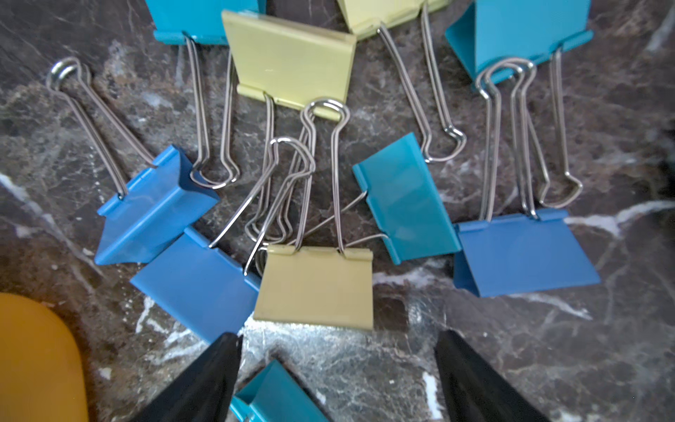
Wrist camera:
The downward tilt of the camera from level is 86°.
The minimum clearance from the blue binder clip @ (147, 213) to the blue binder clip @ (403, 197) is 6.7 cm.
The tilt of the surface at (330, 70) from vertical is 32°.
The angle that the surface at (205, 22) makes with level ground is 38°.
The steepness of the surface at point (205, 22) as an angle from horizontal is 38°.
